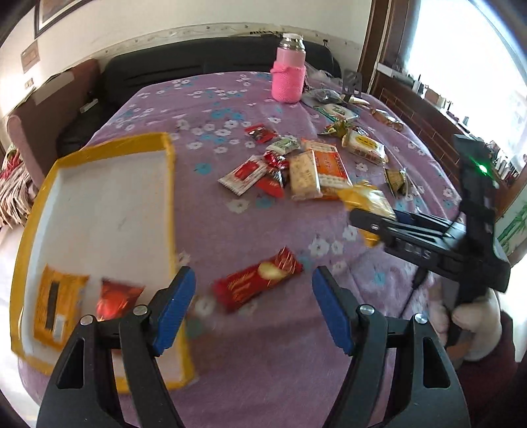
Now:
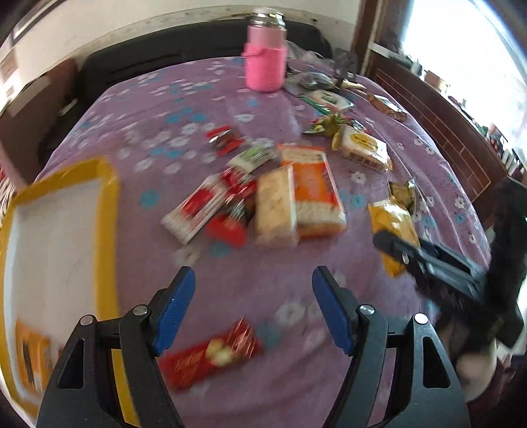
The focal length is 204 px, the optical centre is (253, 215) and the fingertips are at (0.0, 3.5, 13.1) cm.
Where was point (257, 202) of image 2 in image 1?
[290, 173]
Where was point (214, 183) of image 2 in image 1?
[257, 160]
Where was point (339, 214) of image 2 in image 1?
[349, 185]
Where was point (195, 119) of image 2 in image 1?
[234, 117]
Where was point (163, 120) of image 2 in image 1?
[209, 115]
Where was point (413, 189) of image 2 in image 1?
[404, 175]
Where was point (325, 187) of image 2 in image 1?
[338, 167]
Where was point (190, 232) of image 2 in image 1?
[242, 189]
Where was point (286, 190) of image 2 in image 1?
[311, 165]
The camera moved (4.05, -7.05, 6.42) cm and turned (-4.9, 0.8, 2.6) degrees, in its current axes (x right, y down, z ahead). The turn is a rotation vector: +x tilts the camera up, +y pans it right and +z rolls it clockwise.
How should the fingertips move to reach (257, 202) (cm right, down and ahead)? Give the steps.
Match in image 1: (290, 173)
Lens distortion: small
Without the rotation = (290, 173) rotated by (4.9, -0.8, -2.6) degrees = (285, 153)
Parallax in y = 153 - 202 = -49 px
Pixels from centre = 153 - 215 = -62 px
Depth = (focal length * move down - pixels from centre * move ahead) / parallax = (204 * (-7.05) - (-62) * 6.42) / (-49) = (-1438.2 - (-398.04)) / (-49) = -1040.16 / (-49) = 21.2 cm
Right of the camera = (x - centre x) * depth / focal length = (257 - 253) * 21.2 / 204 = 0.4 cm
Down from the camera = (y - centre y) * depth / focal length = (202 - 215) * 21.2 / 204 = -1.4 cm
Offset = (right, down, depth) - fingertips = (0.4, -1.4, 21.2) - (0.0, 3.5, 13.1) = (0.4, -4.9, 8.1) cm
Between the fingers? no
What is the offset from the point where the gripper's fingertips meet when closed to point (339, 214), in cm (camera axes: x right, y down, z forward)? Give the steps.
Match in image 1: (349, 185)
Lens distortion: too large to triangulate
Estimated depth ≈ 19.3 cm
Right of the camera ≈ 8.7 cm
Down from the camera ≈ -0.1 cm
Offset = (right, down, depth) - fingertips = (8.7, -0.1, 19.3) - (0.0, 3.5, 13.1) = (8.7, -3.6, 6.2) cm
Between the fingers? no
